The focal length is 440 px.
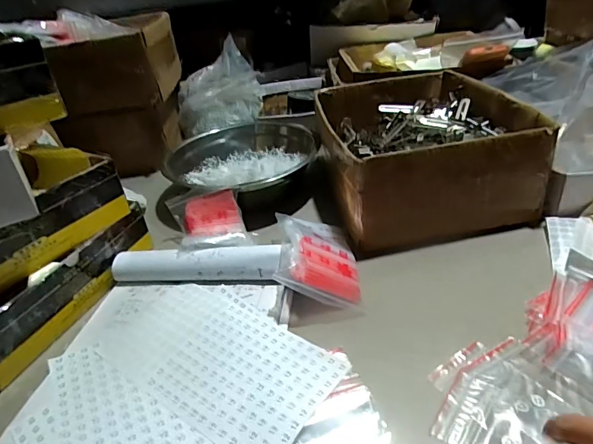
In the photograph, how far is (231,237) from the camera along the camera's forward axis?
1.722 ft

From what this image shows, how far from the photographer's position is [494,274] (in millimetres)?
494

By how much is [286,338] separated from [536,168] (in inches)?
14.16

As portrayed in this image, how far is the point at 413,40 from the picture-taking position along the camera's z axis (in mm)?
934

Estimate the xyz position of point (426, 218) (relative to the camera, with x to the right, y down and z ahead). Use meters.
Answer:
(0.158, -0.004, 0.527)

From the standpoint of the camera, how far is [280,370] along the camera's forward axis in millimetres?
390

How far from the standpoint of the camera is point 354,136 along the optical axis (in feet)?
2.502

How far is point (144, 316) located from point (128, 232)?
0.421 ft

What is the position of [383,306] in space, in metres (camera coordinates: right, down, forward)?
(0.093, 0.090, 0.468)

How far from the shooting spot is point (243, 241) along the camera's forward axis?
0.527 metres

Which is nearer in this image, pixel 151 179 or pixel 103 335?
pixel 103 335

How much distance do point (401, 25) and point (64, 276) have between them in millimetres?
812

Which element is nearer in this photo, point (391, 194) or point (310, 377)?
point (310, 377)

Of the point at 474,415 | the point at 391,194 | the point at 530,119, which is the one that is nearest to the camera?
the point at 474,415

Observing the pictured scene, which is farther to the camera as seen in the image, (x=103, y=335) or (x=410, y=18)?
(x=410, y=18)

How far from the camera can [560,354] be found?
1.254 ft

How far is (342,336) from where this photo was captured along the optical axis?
43.2 cm

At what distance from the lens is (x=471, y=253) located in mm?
531

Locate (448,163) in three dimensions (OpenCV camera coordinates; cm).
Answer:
(17.6, -6.8, 50.2)

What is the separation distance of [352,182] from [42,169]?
16.37 inches

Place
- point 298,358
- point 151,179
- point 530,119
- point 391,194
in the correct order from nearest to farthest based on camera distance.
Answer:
point 298,358 → point 391,194 → point 530,119 → point 151,179

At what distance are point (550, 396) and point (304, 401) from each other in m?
0.200

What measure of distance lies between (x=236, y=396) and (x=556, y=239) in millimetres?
406
